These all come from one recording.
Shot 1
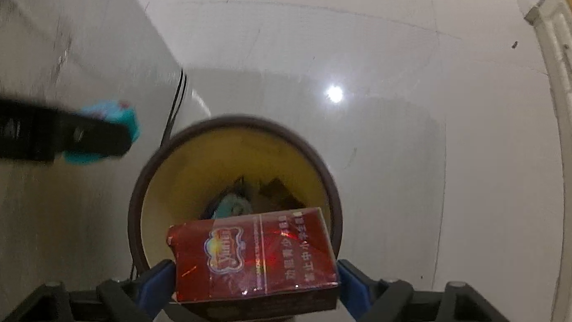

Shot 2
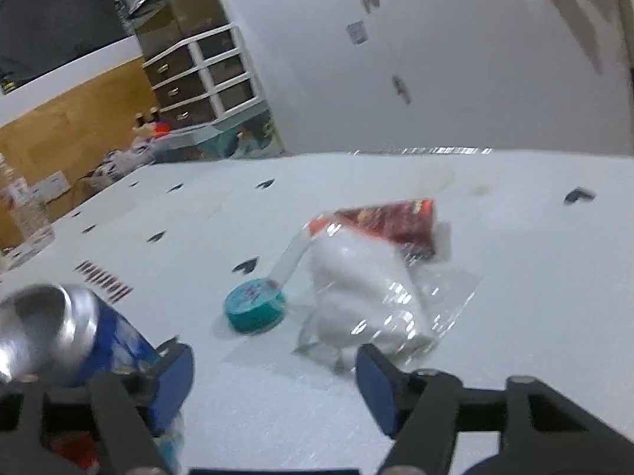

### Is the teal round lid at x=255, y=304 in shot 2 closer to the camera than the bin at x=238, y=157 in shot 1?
yes

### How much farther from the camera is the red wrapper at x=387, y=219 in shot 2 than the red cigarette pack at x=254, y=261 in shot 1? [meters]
0.211 m

